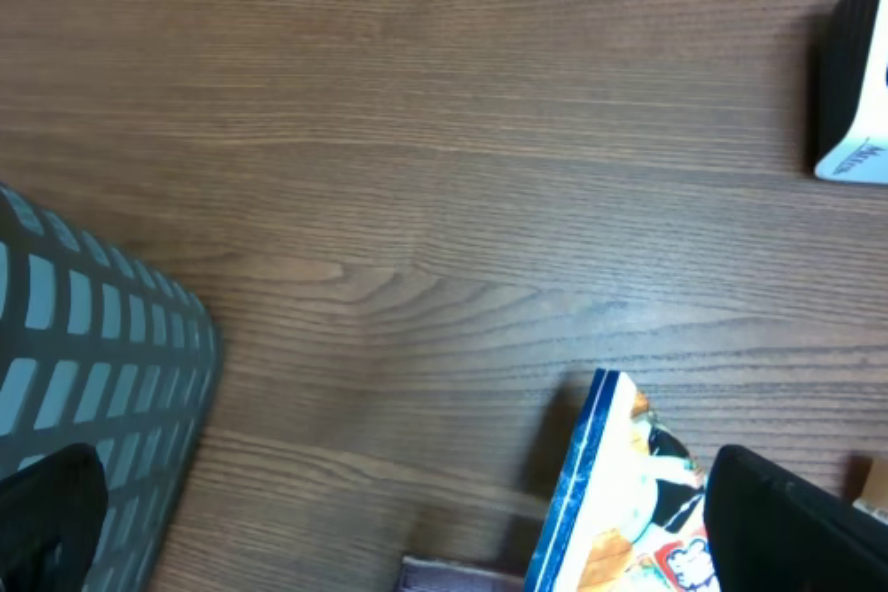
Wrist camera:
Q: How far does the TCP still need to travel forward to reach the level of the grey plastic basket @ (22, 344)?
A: about 8.5 centimetres
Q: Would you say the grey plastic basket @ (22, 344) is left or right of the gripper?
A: left
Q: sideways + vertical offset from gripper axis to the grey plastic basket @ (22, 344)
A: left 12.0 centimetres, down 2.9 centimetres
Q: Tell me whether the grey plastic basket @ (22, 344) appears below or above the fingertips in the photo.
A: above
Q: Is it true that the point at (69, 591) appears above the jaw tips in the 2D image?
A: no
